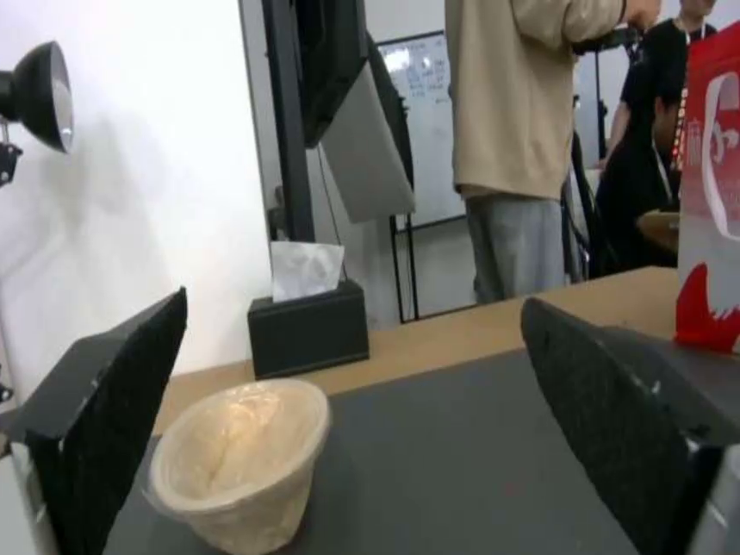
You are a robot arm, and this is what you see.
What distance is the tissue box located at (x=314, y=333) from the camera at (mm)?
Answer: 708 millimetres from the camera.
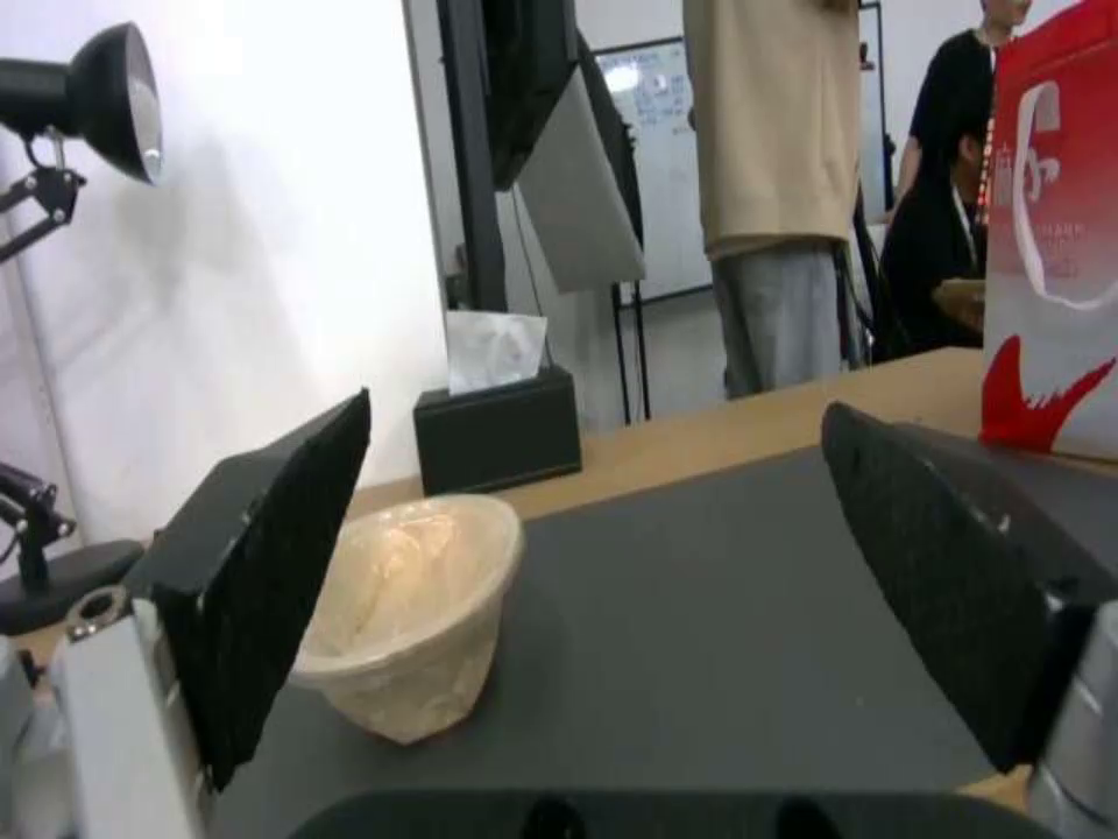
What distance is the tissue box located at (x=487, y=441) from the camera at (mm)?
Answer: 695 millimetres from the camera.
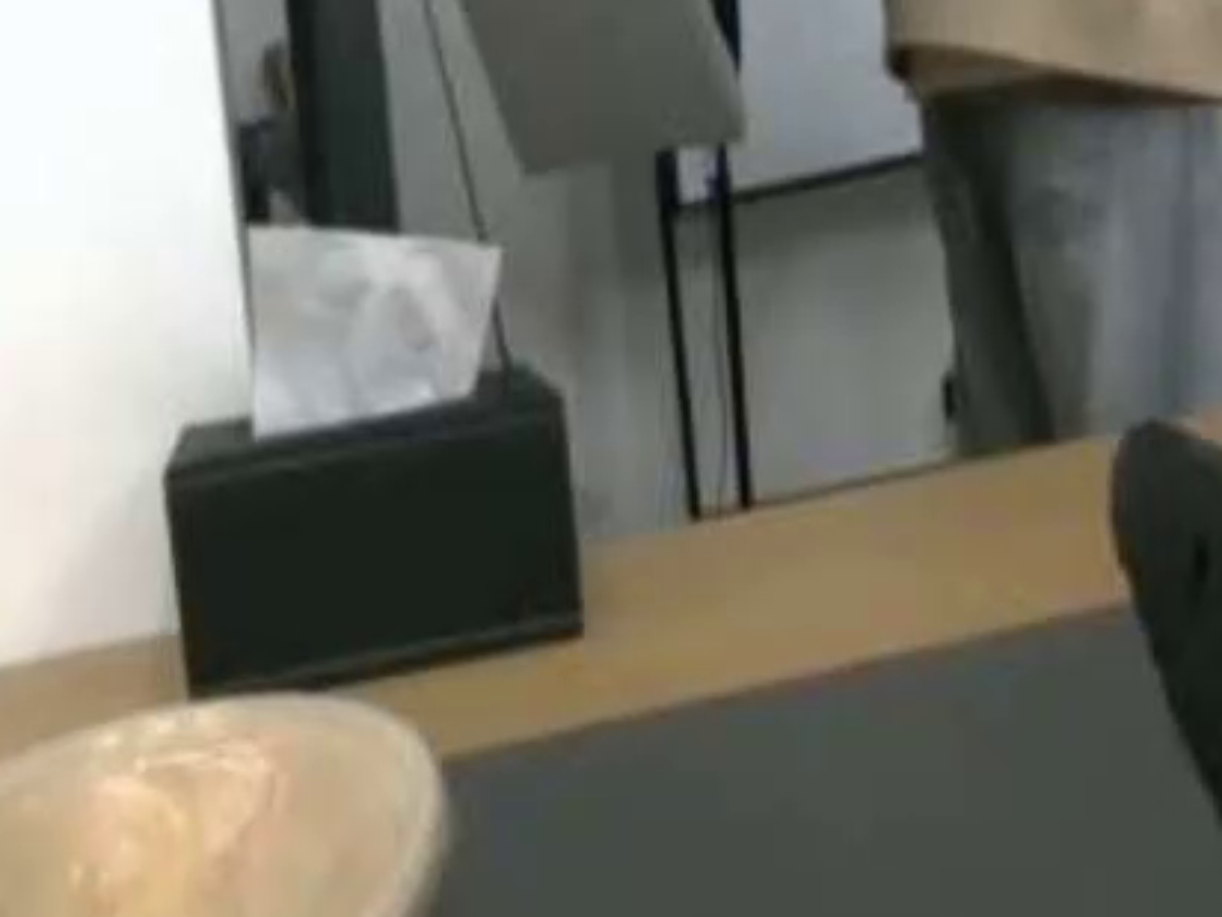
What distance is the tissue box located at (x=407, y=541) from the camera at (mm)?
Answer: 709 millimetres from the camera.
